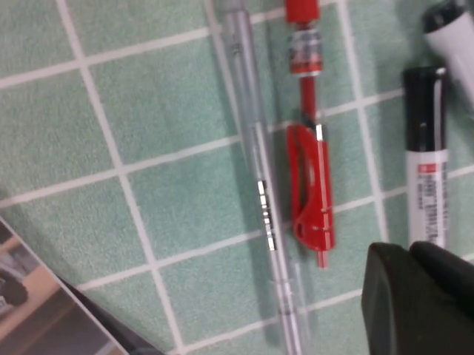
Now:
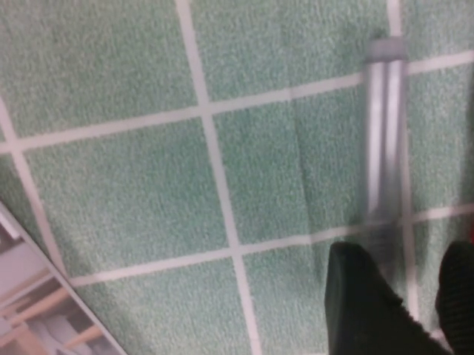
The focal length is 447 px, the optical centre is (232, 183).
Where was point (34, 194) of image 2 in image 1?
out of view
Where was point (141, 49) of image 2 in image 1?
[30, 20]
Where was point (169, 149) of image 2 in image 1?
[59, 93]
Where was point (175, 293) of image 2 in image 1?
[77, 209]
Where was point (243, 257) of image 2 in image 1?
[127, 174]
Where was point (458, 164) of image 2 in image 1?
[271, 91]
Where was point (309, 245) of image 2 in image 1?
[176, 161]
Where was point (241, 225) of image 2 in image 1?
[121, 149]
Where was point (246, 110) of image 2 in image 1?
[113, 60]
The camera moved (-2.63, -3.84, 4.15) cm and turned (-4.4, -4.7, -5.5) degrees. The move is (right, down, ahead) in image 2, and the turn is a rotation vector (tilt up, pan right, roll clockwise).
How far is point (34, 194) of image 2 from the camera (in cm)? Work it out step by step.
In image 1: out of view, so can't triangulate
Depth ≈ 11.3 cm
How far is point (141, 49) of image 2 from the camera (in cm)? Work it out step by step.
In image 1: (30, 20)
Lens distortion: small
Without the rotation = (30, 20) rotated by (4.4, 4.7, 5.5) degrees = (85, -31)
Shift in y = -31 − 49 = -80 px
Pixels from centre = -31 − 183 = -214 px
Depth = (focal length × move down − pixels from centre × move ahead) / shift = (447 × (-3.84) − (-214) × 4.15) / (-80) = (-1716.48 − (-888.1)) / (-80) = -828.38 / (-80) = 10.4 cm
